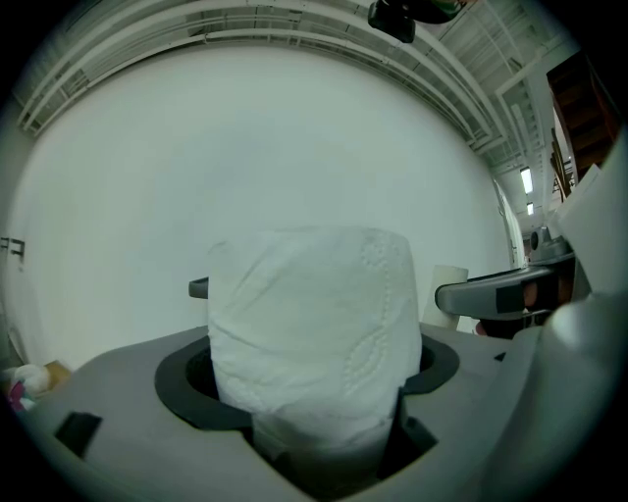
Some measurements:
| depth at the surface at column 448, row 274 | 464 millimetres |
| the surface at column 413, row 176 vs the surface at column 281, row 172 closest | The surface at column 281, row 172 |
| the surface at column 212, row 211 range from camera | 279 millimetres |
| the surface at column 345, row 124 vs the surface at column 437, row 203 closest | The surface at column 345, row 124 |
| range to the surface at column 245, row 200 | 301 millimetres |
